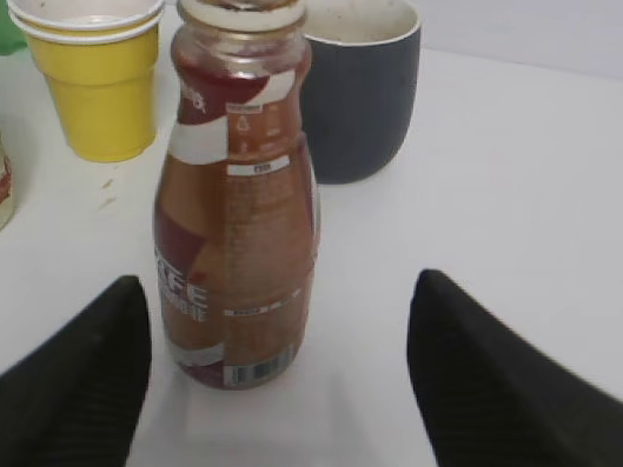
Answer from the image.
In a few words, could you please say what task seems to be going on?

Reaching to pick up a brown bottle

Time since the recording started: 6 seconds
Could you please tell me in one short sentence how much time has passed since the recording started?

6 seconds have passed since the recording started.

Who's farther from the camera here, the spot at pixel x=325, y=133 or the spot at pixel x=564, y=34?

the spot at pixel x=564, y=34

The spot at pixel x=527, y=258 vs the upright coffee seen at x=237, y=186: is the first one farther from the camera? Reply YES or NO.

YES

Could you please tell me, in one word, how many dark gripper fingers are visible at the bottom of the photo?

Two

Tell me how far into the scene the spot at pixel x=27, y=107 sits, measured from the camera.

roughly 13.3 inches

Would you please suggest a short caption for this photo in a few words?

Gripper near items on a white table

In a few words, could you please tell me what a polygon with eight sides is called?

An octagon

